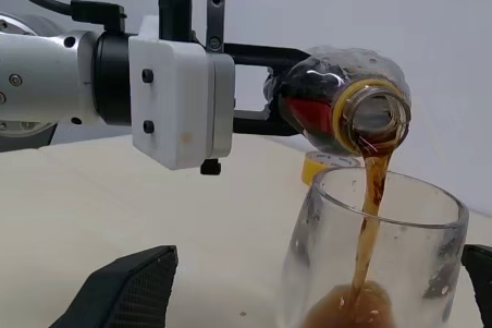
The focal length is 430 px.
The bottle measures 0.046 m across.
